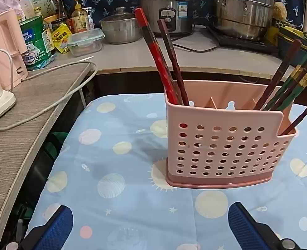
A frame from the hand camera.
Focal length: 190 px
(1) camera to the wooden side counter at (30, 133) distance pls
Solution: roughly 303 mm
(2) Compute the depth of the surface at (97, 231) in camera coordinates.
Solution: roughly 230 mm
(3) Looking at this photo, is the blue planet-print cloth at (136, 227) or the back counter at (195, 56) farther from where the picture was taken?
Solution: the back counter
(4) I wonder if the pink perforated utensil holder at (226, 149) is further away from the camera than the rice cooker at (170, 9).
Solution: no
